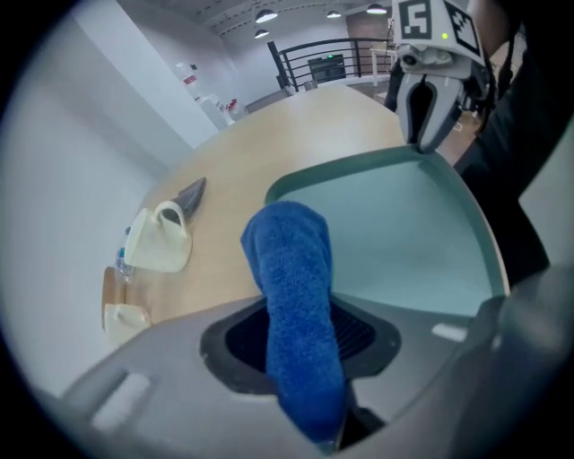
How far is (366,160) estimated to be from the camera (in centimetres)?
14.0

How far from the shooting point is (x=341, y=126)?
195 mm

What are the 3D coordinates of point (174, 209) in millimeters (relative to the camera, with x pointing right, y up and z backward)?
(-154, 24, -144)

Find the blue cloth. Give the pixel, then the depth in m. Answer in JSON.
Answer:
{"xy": [296, 297], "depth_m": 0.070}

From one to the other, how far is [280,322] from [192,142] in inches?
39.53

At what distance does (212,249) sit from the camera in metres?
0.18

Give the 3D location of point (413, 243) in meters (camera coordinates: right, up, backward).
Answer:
(0.115, -0.015, -0.101)

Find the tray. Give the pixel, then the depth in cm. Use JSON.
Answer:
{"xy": [404, 243], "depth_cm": 10.4}

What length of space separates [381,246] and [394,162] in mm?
114

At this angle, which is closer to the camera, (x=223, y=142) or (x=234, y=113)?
(x=223, y=142)

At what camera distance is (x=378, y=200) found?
0.418 ft

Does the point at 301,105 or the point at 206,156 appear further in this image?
the point at 206,156

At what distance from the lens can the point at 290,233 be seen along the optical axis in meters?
0.10

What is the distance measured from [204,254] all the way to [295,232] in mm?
158

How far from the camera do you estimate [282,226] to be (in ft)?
0.32

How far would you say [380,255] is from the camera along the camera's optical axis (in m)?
0.11

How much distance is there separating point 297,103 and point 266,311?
17.06 inches

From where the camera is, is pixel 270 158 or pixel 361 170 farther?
pixel 270 158

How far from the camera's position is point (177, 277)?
180 mm
